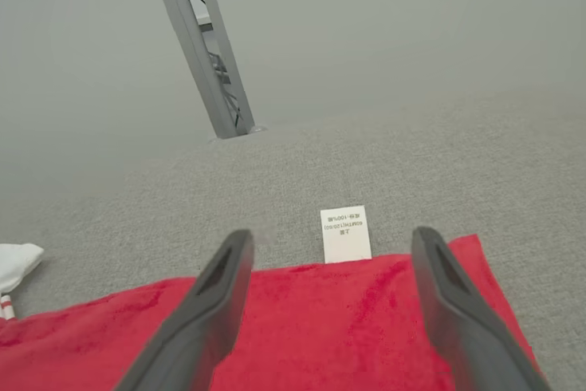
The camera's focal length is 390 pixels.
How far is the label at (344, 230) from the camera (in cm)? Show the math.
True size ≈ 2.8 cm
Edges: (342, 208), (348, 260)
Size in the image = √((348 - 342)² + (260 - 208)²) = 52 px
Distance = focal length · true size / size in the image = 390 · 2.8 / 52 = 21.0 cm
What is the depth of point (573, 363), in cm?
15.4
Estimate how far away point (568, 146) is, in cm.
27.7
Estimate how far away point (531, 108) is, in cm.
33.6
